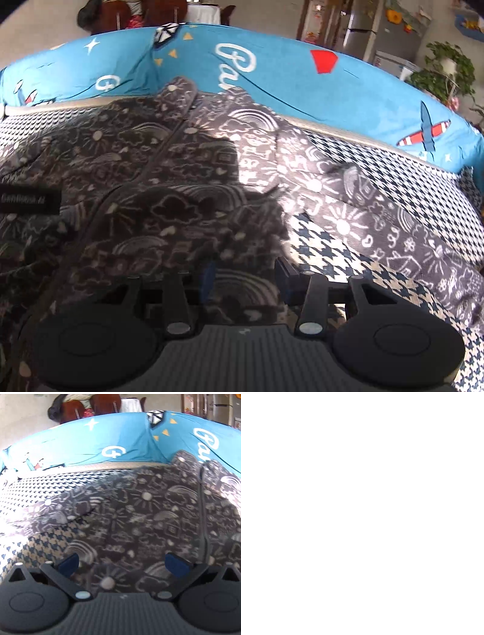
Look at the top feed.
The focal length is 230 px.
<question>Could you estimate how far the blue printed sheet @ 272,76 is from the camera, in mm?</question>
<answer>380 mm.</answer>
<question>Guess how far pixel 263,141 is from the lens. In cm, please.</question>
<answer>30.8 cm.</answer>
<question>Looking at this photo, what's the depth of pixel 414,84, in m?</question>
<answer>1.072 m.</answer>
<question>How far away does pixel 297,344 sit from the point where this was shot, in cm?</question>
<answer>5.0 cm.</answer>
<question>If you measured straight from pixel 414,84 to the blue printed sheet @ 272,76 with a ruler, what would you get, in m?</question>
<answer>1.495 m.</answer>
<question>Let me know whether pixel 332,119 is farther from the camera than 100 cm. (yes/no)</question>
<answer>No.</answer>
